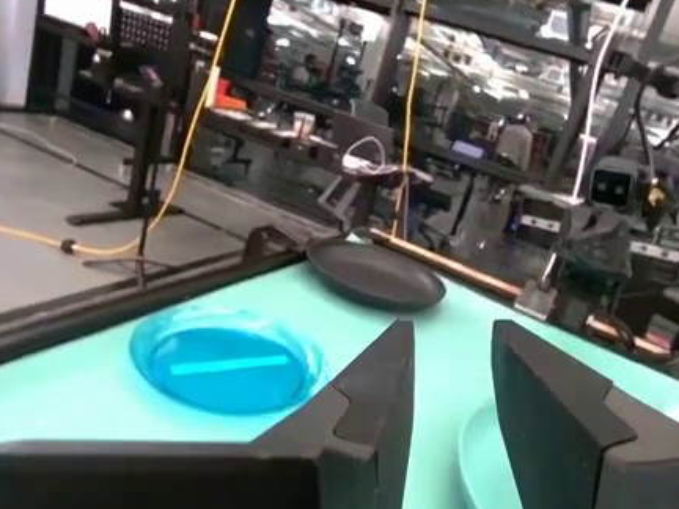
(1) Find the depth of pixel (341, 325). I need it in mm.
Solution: Somewhere near 554 millimetres.
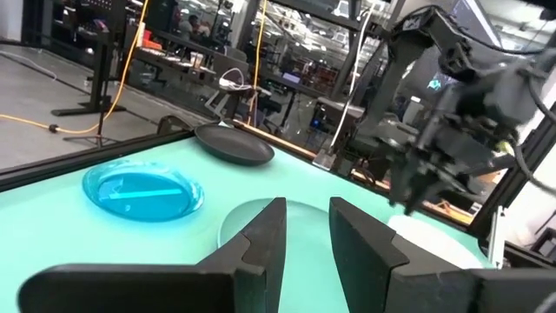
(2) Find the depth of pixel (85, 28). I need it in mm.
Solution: Somewhere near 1984 millimetres.
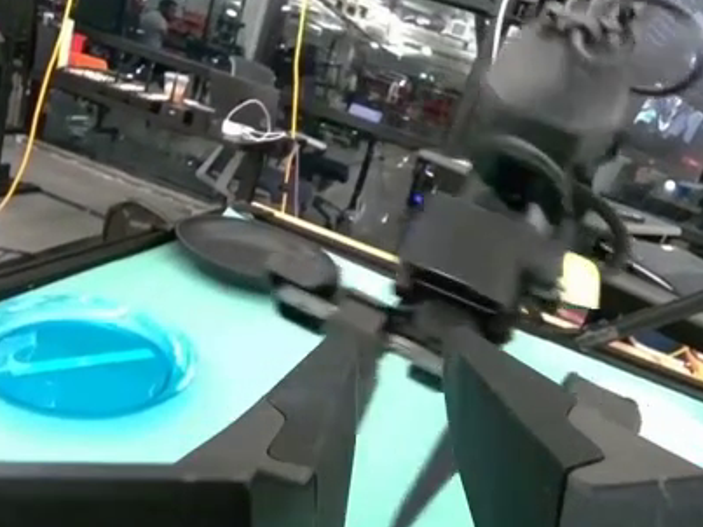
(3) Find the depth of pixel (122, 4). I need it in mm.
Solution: Somewhere near 3446 millimetres.
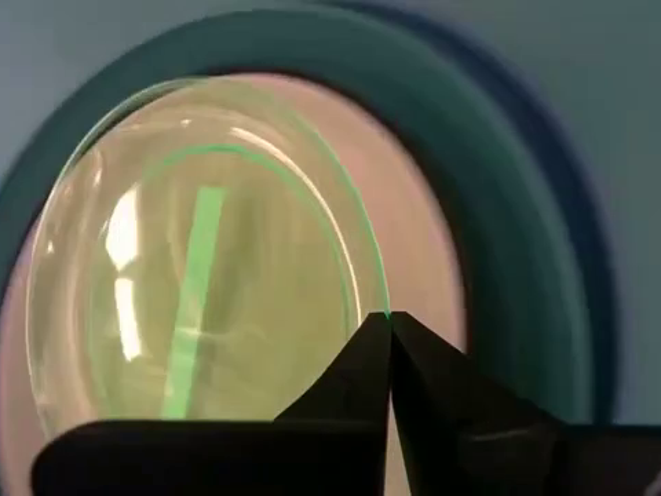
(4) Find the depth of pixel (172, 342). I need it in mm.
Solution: Somewhere near 162 millimetres.
